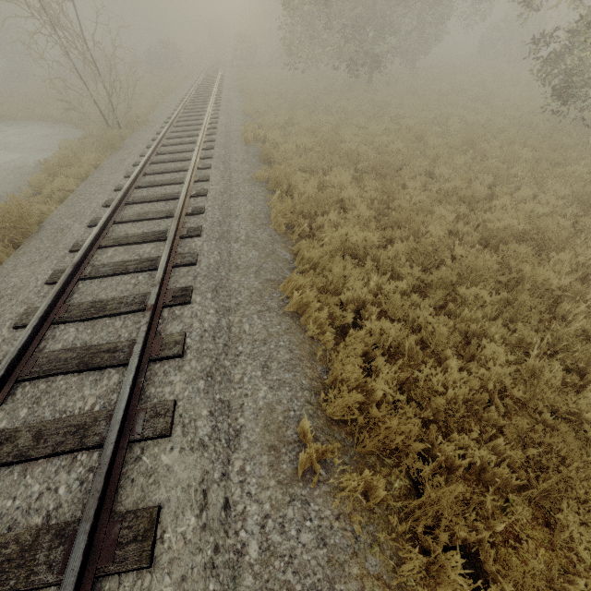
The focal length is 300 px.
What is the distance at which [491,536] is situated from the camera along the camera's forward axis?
112 inches

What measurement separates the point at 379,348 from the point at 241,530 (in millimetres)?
2845

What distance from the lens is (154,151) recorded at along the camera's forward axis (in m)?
10.1

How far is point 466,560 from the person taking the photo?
8.97 ft

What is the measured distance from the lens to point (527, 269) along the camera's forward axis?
4.81 m

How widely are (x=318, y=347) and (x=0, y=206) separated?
7.63 m

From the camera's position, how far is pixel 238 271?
207 inches

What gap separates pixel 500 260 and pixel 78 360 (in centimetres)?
684

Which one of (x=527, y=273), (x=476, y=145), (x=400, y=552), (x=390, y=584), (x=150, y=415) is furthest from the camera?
(x=476, y=145)

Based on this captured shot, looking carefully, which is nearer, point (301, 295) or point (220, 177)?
point (301, 295)

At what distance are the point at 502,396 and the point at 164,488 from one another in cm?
410

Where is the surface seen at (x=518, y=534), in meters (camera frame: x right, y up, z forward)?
(2.15, -2.30, 2.85)

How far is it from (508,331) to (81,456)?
561 cm

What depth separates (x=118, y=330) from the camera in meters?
4.13

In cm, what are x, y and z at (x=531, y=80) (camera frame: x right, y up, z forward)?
(1553, 1413, 1945)

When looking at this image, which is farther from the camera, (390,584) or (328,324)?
(328,324)

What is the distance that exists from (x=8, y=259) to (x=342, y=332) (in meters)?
6.96

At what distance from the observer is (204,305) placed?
14.6ft

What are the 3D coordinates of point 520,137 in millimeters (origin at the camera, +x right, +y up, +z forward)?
(7574, 5334, 9953)

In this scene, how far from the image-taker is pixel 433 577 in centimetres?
264

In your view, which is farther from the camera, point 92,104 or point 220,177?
point 92,104

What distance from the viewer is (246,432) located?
3.14 m

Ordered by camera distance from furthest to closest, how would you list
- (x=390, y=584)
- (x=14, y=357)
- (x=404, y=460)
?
(x=14, y=357), (x=404, y=460), (x=390, y=584)
